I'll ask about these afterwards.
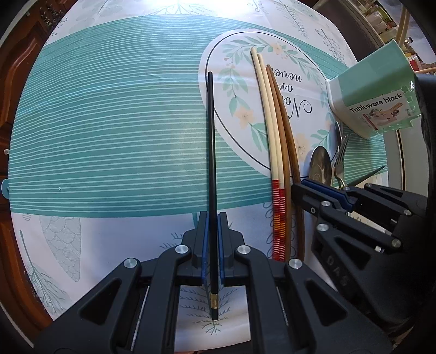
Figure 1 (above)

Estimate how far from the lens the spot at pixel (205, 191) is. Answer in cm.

13.0cm.

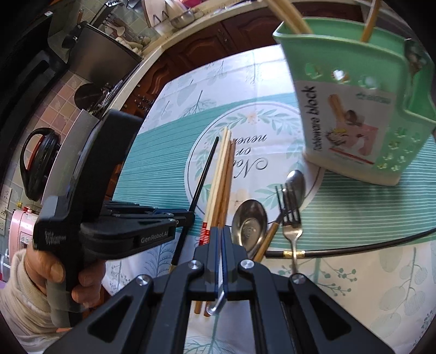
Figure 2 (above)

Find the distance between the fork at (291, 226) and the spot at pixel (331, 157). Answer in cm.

8.1cm.

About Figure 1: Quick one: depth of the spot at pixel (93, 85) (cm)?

11.2cm.

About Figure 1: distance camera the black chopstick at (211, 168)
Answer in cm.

13.0cm.

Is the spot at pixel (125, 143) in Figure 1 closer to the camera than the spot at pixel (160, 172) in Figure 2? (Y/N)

Y.

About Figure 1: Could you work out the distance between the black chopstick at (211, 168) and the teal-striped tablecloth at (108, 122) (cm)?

9.5cm.

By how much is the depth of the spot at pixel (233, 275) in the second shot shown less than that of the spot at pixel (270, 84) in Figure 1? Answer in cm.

7.6cm.

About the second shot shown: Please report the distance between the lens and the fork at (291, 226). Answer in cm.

15.3cm.

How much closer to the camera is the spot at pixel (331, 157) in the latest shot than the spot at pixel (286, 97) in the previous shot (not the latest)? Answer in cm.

2.2cm.

